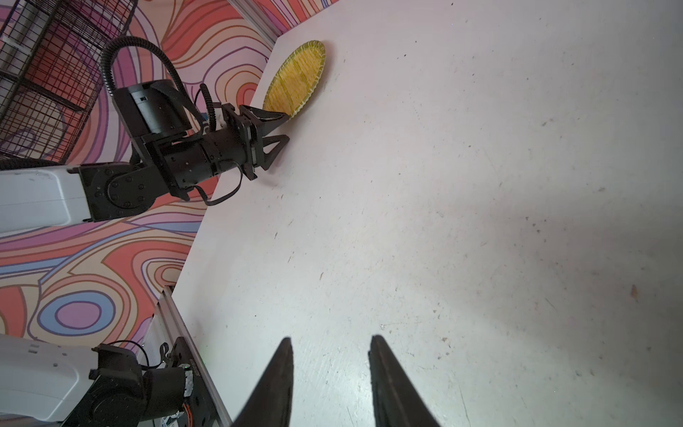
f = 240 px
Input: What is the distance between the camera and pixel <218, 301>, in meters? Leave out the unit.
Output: 0.434
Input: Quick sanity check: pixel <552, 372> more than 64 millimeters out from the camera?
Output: yep
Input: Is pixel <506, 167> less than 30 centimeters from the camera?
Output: yep
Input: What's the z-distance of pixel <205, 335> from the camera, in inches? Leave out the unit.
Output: 16.9
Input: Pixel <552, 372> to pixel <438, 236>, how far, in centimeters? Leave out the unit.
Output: 11.1
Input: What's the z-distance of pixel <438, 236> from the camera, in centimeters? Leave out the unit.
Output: 22.4
